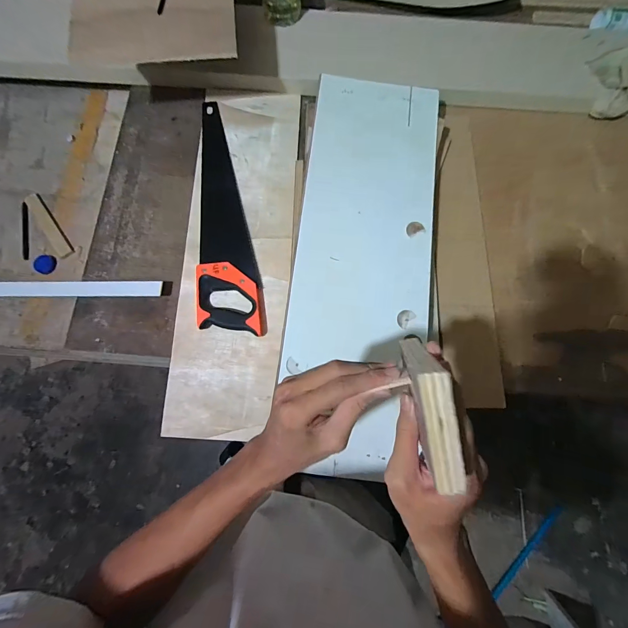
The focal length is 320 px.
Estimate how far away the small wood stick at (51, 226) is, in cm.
68.5
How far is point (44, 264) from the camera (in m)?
0.672
